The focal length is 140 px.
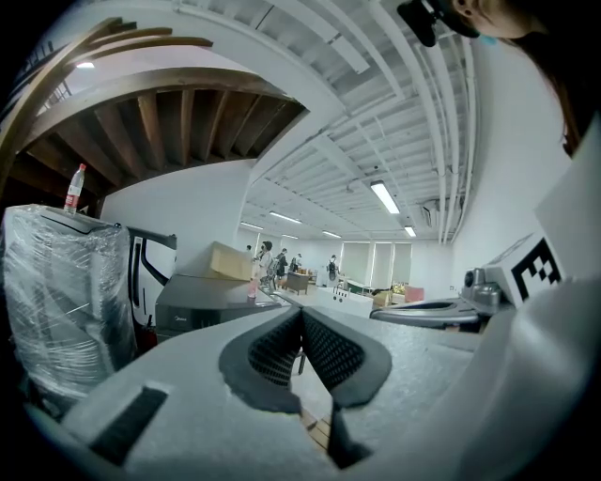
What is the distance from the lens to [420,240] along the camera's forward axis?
450.9 centimetres

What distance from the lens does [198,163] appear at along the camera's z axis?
4.769 feet

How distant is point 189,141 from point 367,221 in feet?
15.345

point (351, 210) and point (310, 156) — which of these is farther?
point (351, 210)

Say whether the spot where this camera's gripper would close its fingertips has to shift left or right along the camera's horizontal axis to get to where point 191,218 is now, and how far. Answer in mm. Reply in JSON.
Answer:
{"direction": "left", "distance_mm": 1384}

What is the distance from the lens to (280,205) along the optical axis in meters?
4.138

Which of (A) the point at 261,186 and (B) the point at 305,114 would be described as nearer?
(B) the point at 305,114

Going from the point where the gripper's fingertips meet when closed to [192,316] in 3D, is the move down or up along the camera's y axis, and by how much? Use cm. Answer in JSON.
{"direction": "down", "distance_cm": 26.4}

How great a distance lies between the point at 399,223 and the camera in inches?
140.84

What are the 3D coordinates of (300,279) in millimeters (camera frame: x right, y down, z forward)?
(-12, 1583, 5125)

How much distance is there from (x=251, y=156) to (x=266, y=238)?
378.5cm

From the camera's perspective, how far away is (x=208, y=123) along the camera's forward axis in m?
0.904

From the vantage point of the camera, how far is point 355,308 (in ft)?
10.431

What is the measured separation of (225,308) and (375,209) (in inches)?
145.35

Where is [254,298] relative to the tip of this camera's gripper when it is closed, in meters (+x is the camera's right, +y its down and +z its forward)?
(-0.273, 0.292, 0.627)

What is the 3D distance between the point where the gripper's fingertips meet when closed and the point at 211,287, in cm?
87.2

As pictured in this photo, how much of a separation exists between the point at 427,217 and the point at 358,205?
1.695 metres

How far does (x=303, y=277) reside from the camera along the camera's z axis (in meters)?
5.208

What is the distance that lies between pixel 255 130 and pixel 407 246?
20.091 ft

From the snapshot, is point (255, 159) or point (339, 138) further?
point (255, 159)

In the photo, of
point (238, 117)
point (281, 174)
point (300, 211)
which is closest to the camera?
point (238, 117)

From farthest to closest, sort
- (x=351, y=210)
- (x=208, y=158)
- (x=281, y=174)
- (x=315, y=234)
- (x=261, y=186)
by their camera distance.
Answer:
(x=315, y=234)
(x=351, y=210)
(x=261, y=186)
(x=281, y=174)
(x=208, y=158)

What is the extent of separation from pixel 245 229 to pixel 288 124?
422.9 centimetres

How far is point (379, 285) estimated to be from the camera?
5.092 meters

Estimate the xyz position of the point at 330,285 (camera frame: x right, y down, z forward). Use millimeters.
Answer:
(1165, 1956, 5504)

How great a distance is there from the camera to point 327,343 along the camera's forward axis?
6.9cm

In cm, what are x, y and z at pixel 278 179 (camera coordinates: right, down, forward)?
(-48.0, -119.9, 283.6)
